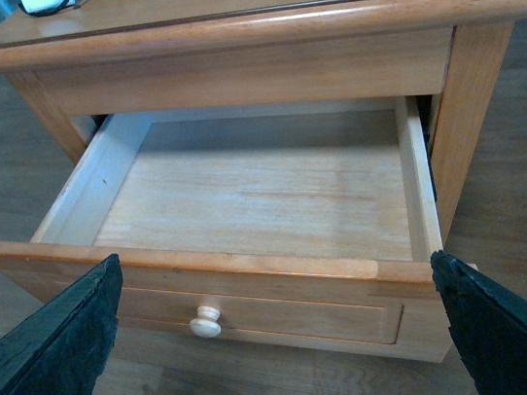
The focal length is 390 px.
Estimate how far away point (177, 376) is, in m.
0.617
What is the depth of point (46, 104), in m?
0.410
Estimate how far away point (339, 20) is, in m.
0.277
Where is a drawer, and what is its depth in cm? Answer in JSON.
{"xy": [286, 217], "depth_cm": 40.6}
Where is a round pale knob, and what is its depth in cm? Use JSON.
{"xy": [204, 326], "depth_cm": 29.4}
